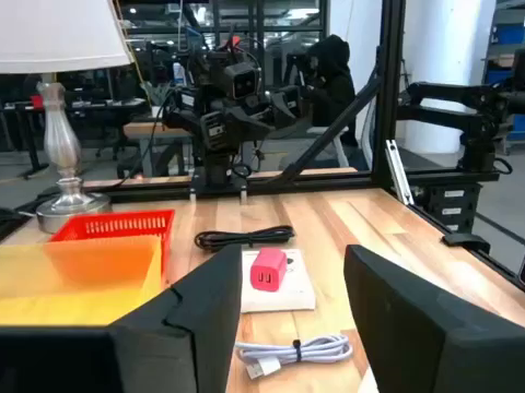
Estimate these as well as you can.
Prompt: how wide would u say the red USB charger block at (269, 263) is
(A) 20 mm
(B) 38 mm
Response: (B) 38 mm

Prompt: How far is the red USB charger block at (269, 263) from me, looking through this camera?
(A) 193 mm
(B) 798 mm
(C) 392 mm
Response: (C) 392 mm

